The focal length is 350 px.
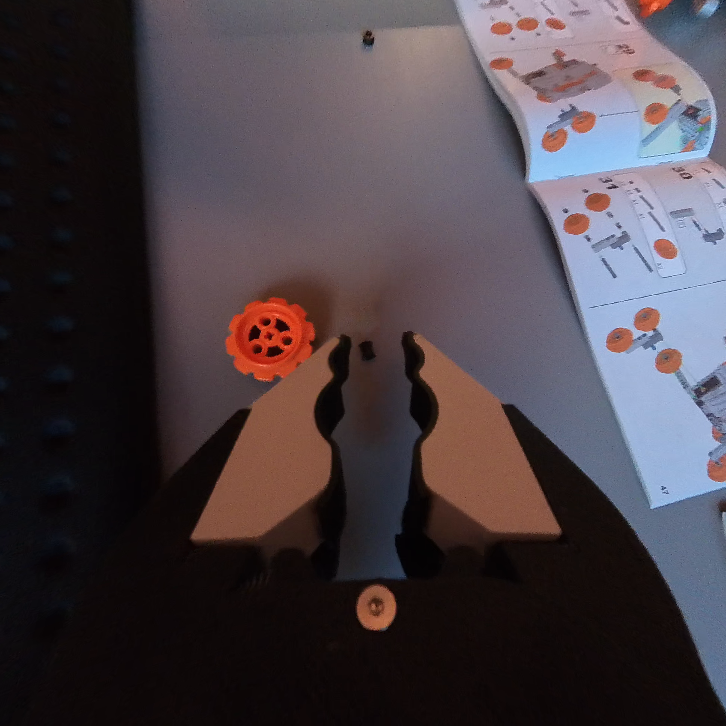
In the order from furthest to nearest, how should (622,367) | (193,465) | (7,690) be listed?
(622,367), (7,690), (193,465)

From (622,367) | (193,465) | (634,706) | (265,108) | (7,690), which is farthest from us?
(265,108)

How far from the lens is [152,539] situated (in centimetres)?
6.5

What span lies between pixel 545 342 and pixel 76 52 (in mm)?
285

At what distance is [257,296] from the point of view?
179 millimetres

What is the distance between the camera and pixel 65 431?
5.51 inches

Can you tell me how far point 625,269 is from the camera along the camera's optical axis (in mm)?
182

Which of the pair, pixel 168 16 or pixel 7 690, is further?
pixel 168 16

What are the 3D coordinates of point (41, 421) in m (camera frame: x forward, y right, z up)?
(0.141, -0.123, -0.023)

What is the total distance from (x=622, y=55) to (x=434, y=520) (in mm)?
314

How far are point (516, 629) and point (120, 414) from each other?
0.518 feet

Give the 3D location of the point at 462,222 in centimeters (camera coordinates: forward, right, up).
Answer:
(19.3, 5.7, 7.9)

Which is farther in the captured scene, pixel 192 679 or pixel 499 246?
pixel 499 246

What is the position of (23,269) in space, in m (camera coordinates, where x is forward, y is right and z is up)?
(0.156, -0.144, 0.040)

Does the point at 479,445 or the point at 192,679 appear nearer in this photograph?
the point at 192,679

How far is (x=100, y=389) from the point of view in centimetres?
14.7

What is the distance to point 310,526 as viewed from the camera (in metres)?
0.07

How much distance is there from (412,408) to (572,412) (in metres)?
0.10

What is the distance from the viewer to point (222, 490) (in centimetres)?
7.4

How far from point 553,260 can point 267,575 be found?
0.20 meters

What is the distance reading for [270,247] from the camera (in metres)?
0.19

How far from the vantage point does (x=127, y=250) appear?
17.0 cm

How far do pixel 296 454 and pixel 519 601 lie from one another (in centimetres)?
5.2
